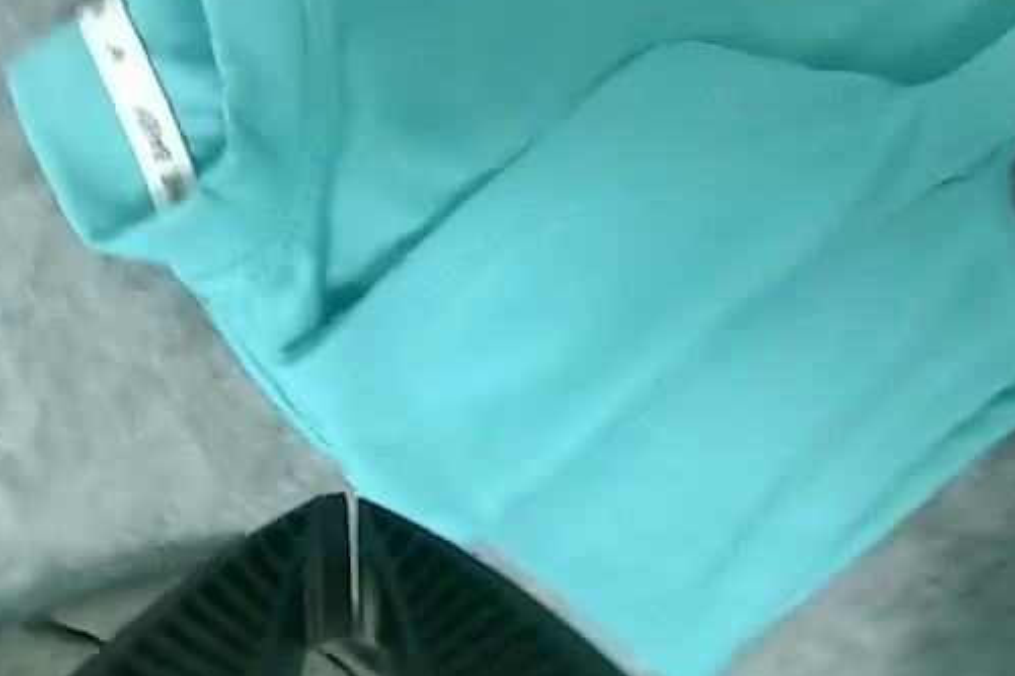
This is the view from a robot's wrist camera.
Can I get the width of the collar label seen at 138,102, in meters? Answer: 0.012 meters
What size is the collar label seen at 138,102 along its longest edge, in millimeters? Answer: 45 millimeters
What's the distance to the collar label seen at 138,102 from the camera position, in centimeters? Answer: 19.6 centimeters
